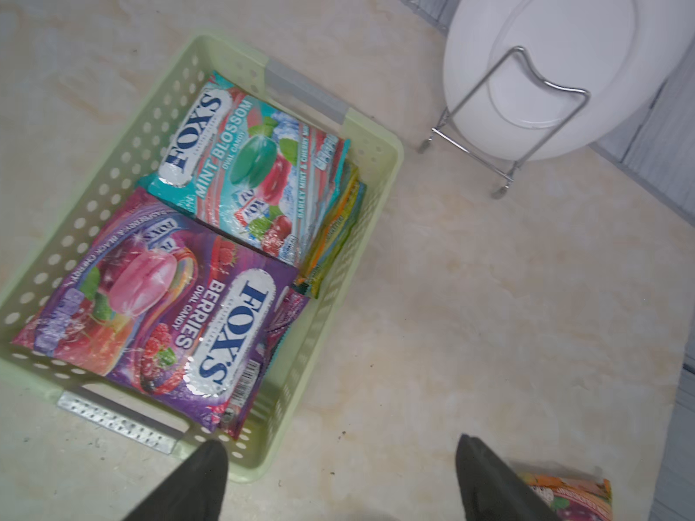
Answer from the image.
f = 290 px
Q1. How far away along the pointing direction is the basket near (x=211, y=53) from the gripper fingertips? Report lengths in cm.
A1. 27.2 cm

Q2. In the gripper's frame, what is the left/right and up/down move toward the basket? Report lengths in cm.
A2. left 12.8 cm / up 14.2 cm

